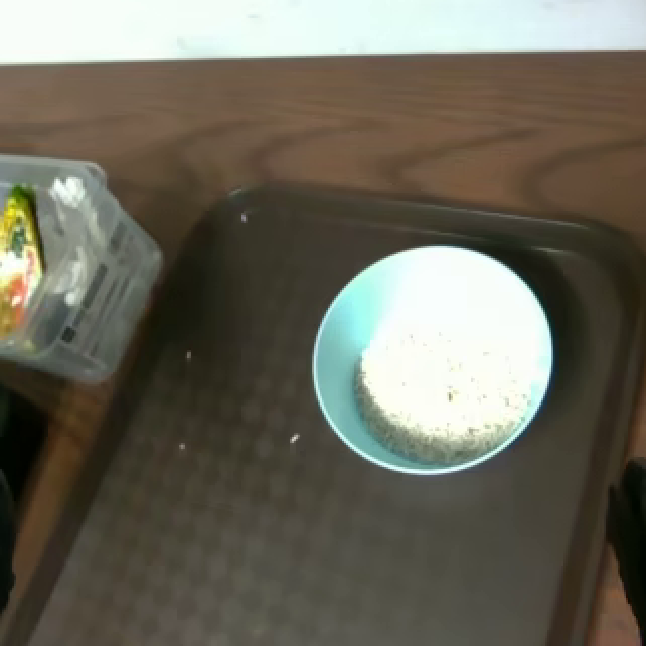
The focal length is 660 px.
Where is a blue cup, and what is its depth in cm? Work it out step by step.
Position in the image: (433, 286)
Endpoints: (348, 444), (516, 276)
Size in pixels = √((516 − 348)² + (444 − 276)²) = 238 px
Physical size ≈ 11.9 cm
Depth = focal length × physical size ÷ size in pixels = 660 × 11.9 ÷ 238 = 33.0 cm
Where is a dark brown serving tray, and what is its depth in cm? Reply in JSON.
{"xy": [258, 542], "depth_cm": 36.5}
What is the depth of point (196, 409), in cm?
41.9
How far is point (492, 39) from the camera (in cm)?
45.0
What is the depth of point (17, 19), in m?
0.629
